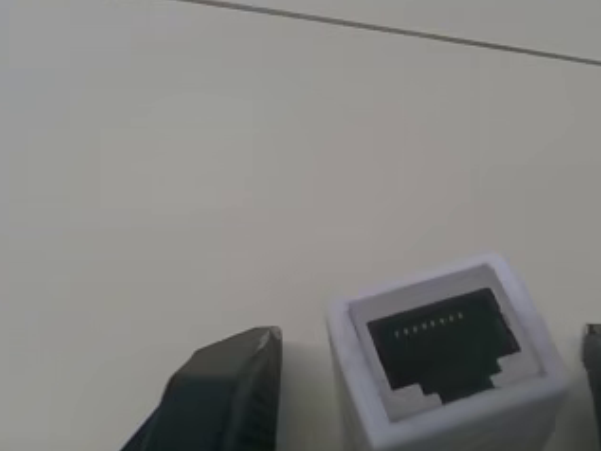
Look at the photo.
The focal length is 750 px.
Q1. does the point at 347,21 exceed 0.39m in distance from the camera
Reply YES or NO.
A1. NO.

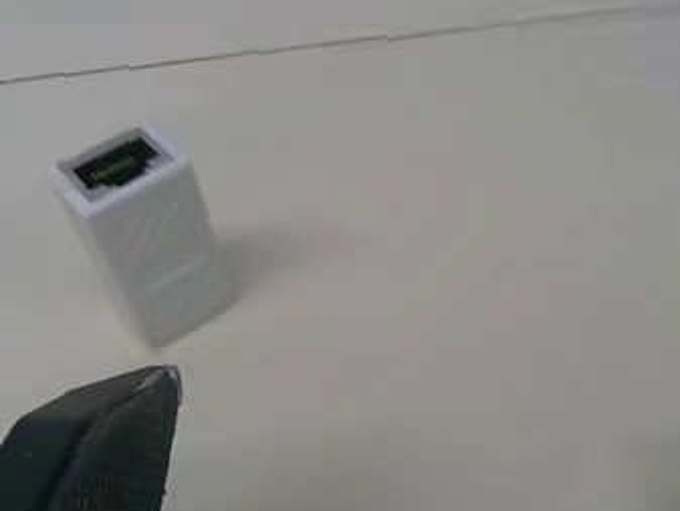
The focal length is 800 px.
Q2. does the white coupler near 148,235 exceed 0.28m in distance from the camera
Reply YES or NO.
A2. NO.

